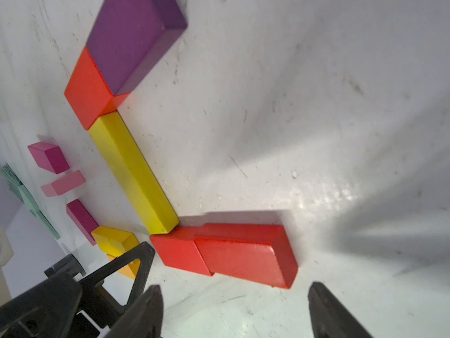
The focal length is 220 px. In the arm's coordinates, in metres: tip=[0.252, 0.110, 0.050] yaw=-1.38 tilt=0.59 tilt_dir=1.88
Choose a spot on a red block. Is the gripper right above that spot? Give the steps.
Red block: pixel (247, 252)
Going straight down, the gripper lands at: (261, 255)
Offset right in the image ~ -0.008 m
Offset up in the image ~ -0.003 m
Image right, in the arm's axes = (cos(yaw), sin(yaw)) = (cos(-1.38), sin(-1.38)) = (0.190, -0.982)
Image up, in the arm's axes = (-sin(yaw), cos(yaw)) = (0.982, 0.190)
Move = offset right * image right + offset up * image up = -0.008 * (0.190, -0.982) + (-0.003) * (0.982, 0.190) = (-0.004, 0.007) m
Target = tip + move = (0.252, 0.110) + (-0.004, 0.007) = (0.248, 0.117) m
Distance to move = sqrt((-0.004)**2 + 0.007**2) = 0.008 m
Lined up (within 0.02 m)? 0.008 < 0.02, so yes
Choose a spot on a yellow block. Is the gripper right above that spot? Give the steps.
Yellow block: pixel (115, 144)
Going straight down, the gripper lands at: (261, 255)
Offset right in the image ~ -0.113 m
Offset up in the image ~ 0.031 m
Image right, in the arm's axes = (cos(yaw), sin(yaw)) = (cos(-1.38), sin(-1.38)) = (0.190, -0.982)
Image up, in the arm's axes = (-sin(yaw), cos(yaw)) = (0.982, 0.190)
Move = offset right * image right + offset up * image up = -0.113 * (0.190, -0.982) + 0.031 * (0.982, 0.190) = (0.009, 0.117) m
Target = tip + move = (0.252, 0.110) + (0.009, 0.117) = (0.261, 0.227) m
Distance to move = sqrt(0.009**2 + 0.117**2) = 0.117 m
Lined up (within 0.02 m)? 0.117 >= 0.02, so no
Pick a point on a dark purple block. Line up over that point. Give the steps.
Dark purple block: pixel (139, 25)
Going straight down, the gripper lands at: (261, 255)
Offset right in the image ~ -0.062 m
Offset up in the image ~ 0.095 m
Image right, in the arm's axes = (cos(yaw), sin(yaw)) = (cos(-1.38), sin(-1.38)) = (0.190, -0.982)
Image up, in the arm's axes = (-sin(yaw), cos(yaw)) = (0.982, 0.190)
Move = offset right * image right + offset up * image up = -0.062 * (0.190, -0.982) + 0.095 * (0.982, 0.190) = (0.082, 0.079) m
Target = tip + move = (0.252, 0.110) + (0.082, 0.079) = (0.334, 0.189) m
Distance to move = sqrt(0.082**2 + 0.079**2) = 0.114 m
Lined up before moving (within 0.02 m)? 0.114 >= 0.02, so no
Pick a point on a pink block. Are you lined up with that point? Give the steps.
Pink block: pixel (46, 153)
Going straight down, the gripper lands at: (261, 255)
Offset right in the image ~ -0.270 m
Offset up in the image ~ -0.017 m, after correcting for the viewing angle (in raw pixels, the point is above the landing spot)
Image right, in the arm's axes = (cos(yaw), sin(yaw)) = (cos(-1.38), sin(-1.38)) = (0.190, -0.982)
Image up, in the arm's axes = (-sin(yaw), cos(yaw)) = (0.982, 0.190)
Move = offset right * image right + offset up * image up = -0.270 * (0.190, -0.982) + (-0.017) * (0.982, 0.190) = (-0.068, 0.262) m
Target = tip + move = (0.252, 0.110) + (-0.068, 0.262) = (0.184, 0.372) m
Distance to move = sqrt((-0.068)**2 + 0.262**2) = 0.271 m
Lined up (within 0.02 m)? 0.271 >= 0.02, so no
